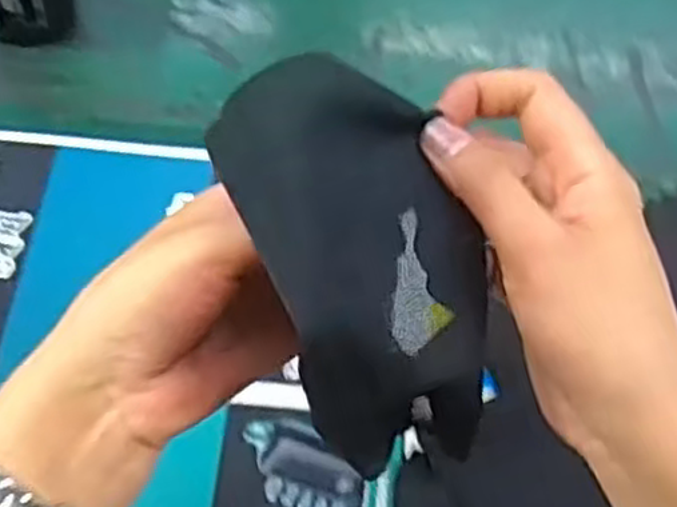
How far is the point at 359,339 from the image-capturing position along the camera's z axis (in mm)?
294

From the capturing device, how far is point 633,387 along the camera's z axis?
11.39 inches

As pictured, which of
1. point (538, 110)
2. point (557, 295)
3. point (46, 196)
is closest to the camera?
point (557, 295)

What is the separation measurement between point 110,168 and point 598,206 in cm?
32.2

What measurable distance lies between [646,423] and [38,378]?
200 mm

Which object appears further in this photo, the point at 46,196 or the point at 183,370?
the point at 46,196

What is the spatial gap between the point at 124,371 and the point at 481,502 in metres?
0.208

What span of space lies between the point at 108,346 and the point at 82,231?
0.735ft

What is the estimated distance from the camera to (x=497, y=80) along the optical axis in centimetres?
32.7

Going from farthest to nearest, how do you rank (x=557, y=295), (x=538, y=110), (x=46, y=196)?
(x=46, y=196) > (x=538, y=110) > (x=557, y=295)

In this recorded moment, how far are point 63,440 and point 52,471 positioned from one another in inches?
0.42

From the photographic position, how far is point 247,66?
59.5 cm

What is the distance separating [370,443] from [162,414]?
0.076 metres

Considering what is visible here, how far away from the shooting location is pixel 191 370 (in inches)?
13.14

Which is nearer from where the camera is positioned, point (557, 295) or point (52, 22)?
point (557, 295)

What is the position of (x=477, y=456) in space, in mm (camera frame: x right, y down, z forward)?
(68, 99, 451)

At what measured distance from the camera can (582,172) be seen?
315mm

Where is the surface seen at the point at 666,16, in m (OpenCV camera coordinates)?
(0.266, -0.192, 0.749)

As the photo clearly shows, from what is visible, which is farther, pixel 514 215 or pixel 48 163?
pixel 48 163

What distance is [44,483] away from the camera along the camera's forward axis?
0.311m

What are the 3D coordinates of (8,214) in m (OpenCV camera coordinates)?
(-0.186, -0.022, 0.528)

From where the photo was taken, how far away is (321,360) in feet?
0.962

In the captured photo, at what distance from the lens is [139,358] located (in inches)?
12.47
